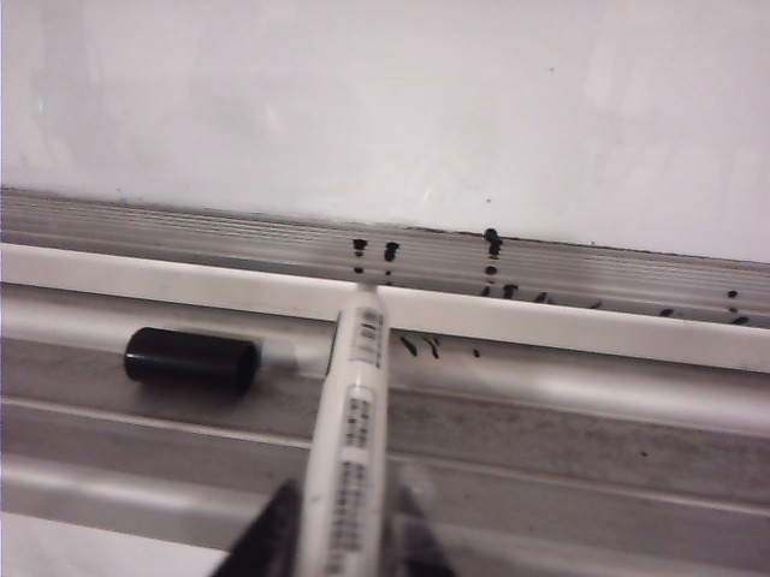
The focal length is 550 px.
Current distance from fingertips to the tray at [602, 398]? Tell me briefly.
Around 2.9 inches to the tray.
In the camera's picture, would you move the gripper up or down to point at the whiteboard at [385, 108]? Tell me briefly.
Up, toward the whiteboard.
How far is the whiteboard laterally from where the fingertips are? Answer in a sentence.
That's 0.3 inches to the right.
what's the forward distance to the loose black cap from the fingertips along the gripper's axis
Answer in a sentence.
That'd be 1.7 inches.
